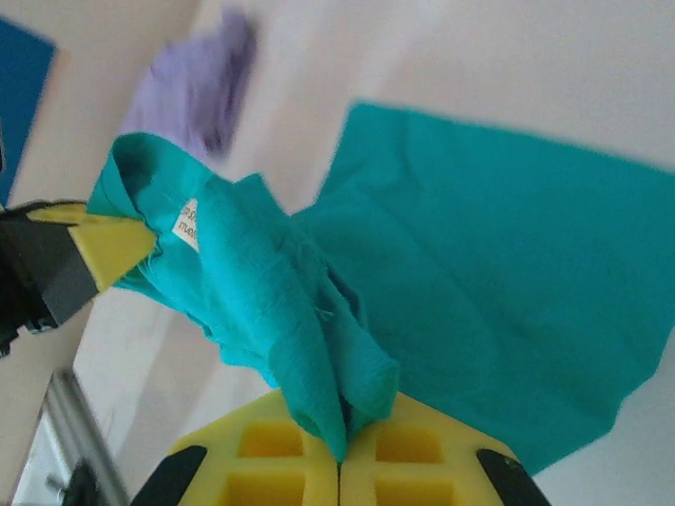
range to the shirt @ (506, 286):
212 mm
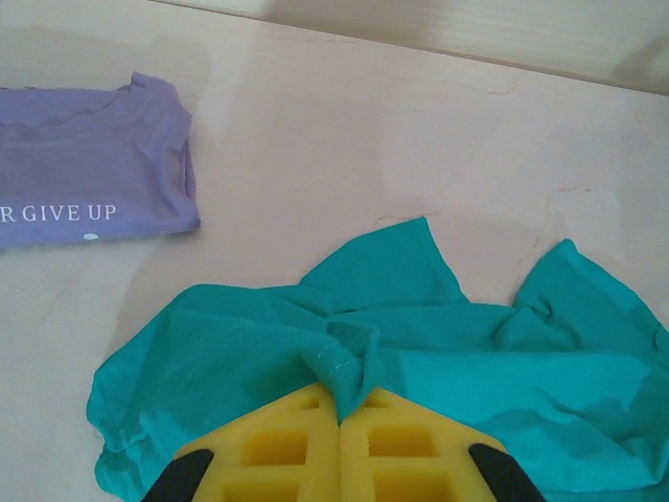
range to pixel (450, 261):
414 mm
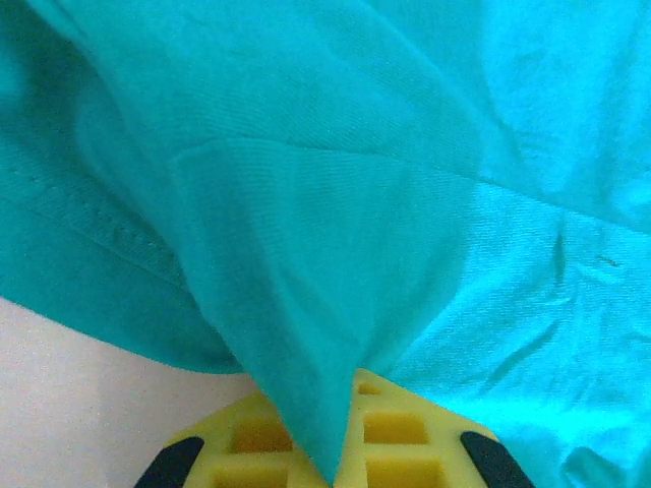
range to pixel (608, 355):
122 mm
